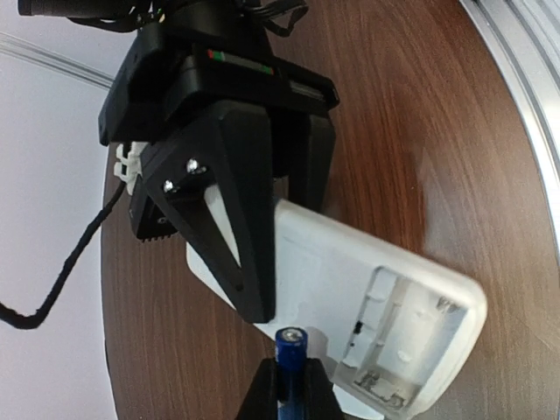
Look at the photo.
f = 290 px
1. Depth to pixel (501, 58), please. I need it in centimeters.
Roughly 17.2cm from the viewpoint.
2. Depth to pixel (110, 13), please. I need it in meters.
I'd estimate 0.099m.
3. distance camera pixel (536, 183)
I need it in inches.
Close to 6.1in.
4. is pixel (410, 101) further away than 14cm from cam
yep
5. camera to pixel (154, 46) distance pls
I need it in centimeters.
Looks like 7.1cm.
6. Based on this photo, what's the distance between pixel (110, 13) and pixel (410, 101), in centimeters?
My estimate is 22.1cm.
